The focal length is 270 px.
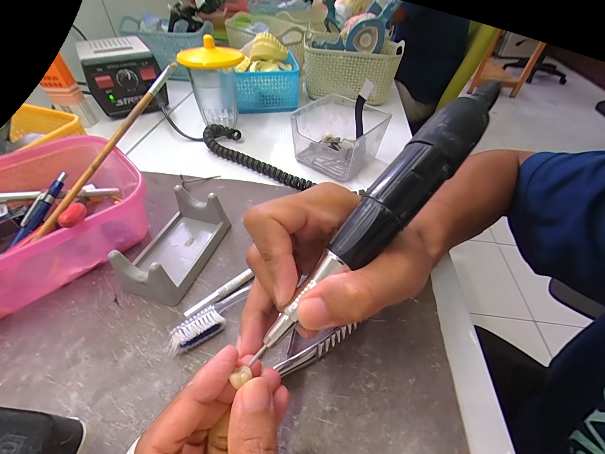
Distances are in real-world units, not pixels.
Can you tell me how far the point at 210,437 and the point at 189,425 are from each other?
0.036m

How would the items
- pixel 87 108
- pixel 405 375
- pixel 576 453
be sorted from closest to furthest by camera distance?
pixel 405 375 < pixel 576 453 < pixel 87 108

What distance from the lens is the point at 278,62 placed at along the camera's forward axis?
466 millimetres

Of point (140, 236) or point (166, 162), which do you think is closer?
point (140, 236)

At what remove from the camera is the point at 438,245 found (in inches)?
7.46

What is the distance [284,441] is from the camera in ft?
0.531

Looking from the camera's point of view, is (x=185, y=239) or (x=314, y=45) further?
(x=314, y=45)

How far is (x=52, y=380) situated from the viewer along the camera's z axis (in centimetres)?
18.0

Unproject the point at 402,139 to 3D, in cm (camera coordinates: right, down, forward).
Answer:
(15.5, -13.7, 42.9)

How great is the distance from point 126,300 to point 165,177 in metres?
0.167

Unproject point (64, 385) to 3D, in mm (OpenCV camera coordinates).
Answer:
(-154, 103, 178)

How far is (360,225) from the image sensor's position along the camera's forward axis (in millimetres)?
131

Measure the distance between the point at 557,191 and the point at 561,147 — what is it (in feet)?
7.994

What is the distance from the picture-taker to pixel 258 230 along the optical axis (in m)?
0.130

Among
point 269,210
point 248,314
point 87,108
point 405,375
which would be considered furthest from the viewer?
point 87,108

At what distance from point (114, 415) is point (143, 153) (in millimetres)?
369

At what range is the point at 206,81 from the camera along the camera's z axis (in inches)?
17.07

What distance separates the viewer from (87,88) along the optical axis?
39.1 centimetres

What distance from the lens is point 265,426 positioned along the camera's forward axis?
0.379 ft

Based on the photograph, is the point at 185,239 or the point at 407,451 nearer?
the point at 407,451

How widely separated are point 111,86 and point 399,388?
1.684 feet

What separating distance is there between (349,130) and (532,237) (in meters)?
0.254

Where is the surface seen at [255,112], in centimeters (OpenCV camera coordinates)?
(-7.9, -19.2, 46.1)
